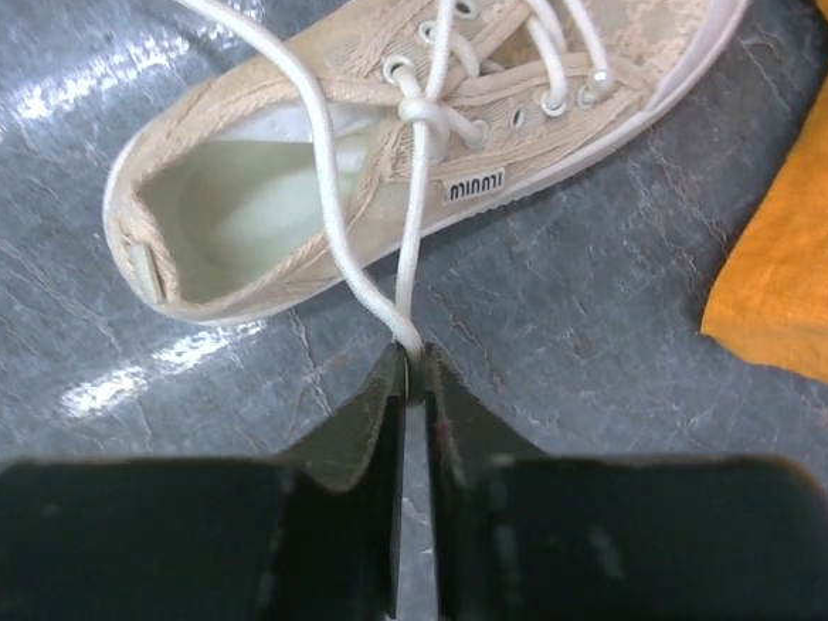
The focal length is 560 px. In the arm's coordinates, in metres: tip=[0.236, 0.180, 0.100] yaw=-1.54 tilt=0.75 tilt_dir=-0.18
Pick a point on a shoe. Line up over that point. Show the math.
Shoe: pixel (564, 46)
Going straight down, the gripper lands at: (377, 303)
Offset right in the image ~ 0.052 m
Offset up in the image ~ 0.089 m
Image right, in the arm's axes = (cos(yaw), sin(yaw)) = (cos(-1.54), sin(-1.54)) = (0.031, -1.000)
Image up, in the arm's axes = (-sin(yaw), cos(yaw)) = (1.000, 0.031)
Move = offset right * image right + offset up * image up = 0.052 * (0.031, -1.000) + 0.089 * (1.000, 0.031) = (0.091, -0.049) m
Goal = tip + move = (0.236, 0.180) + (0.091, -0.049) = (0.327, 0.131) m
Length of the move = sqrt(0.091**2 + (-0.049)**2) = 0.103 m
Lined up before moving (within 0.02 m)? 0.103 >= 0.02, so no
